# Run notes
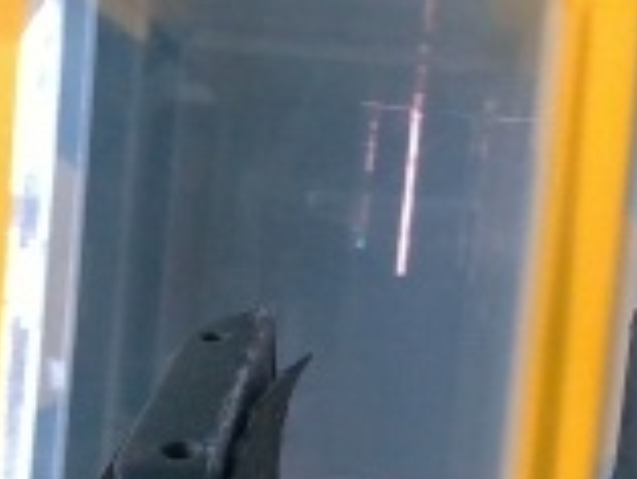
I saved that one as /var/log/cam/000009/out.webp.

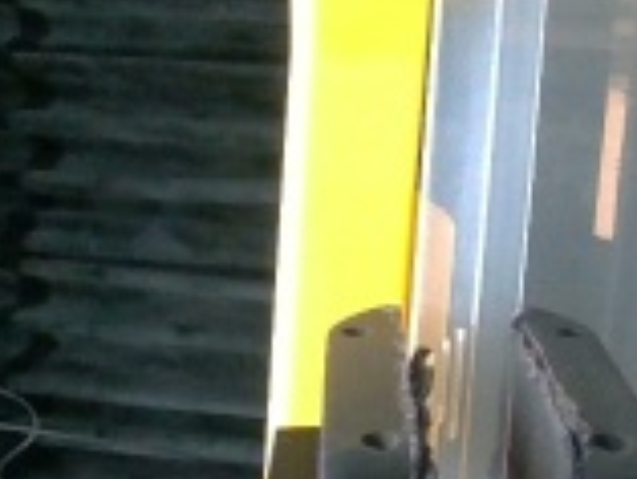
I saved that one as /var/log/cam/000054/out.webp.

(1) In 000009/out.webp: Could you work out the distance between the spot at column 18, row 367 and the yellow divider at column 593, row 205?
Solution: It's about 95 mm.
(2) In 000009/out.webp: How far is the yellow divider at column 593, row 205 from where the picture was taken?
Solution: That's 142 mm.
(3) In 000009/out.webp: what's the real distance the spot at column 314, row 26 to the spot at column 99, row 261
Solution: That's roughly 53 mm.
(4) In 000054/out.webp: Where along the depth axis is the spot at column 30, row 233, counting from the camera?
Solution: It's 2076 mm away.
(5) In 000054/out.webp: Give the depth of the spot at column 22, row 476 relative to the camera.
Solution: The spot at column 22, row 476 sits about 2065 mm away.
